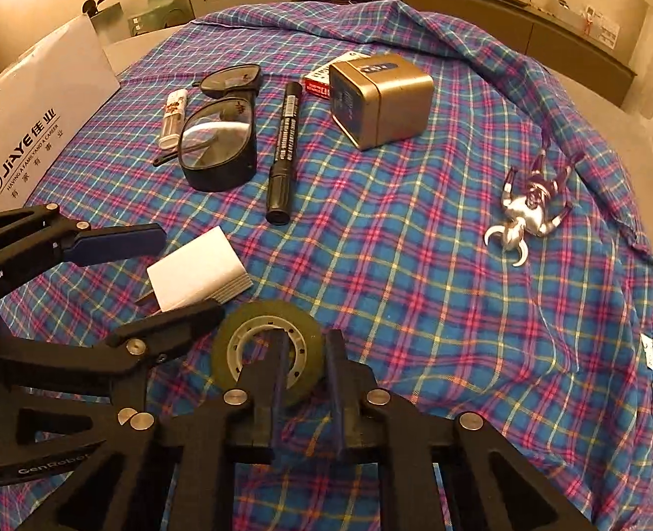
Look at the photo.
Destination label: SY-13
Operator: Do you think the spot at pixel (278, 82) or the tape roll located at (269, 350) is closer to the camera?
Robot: The tape roll located at (269, 350) is closer to the camera.
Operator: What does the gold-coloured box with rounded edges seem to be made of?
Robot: It looks like it's made of metal.
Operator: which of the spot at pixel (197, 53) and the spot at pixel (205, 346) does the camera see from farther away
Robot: The spot at pixel (197, 53) is the farther one.
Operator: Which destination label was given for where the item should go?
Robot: The destination label given is SY-13.
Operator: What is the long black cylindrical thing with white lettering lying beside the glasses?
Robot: A black marker pen
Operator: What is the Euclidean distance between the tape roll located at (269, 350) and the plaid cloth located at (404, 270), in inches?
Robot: Somewhere around 2.9 inches.
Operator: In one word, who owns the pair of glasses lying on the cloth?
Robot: Unknown
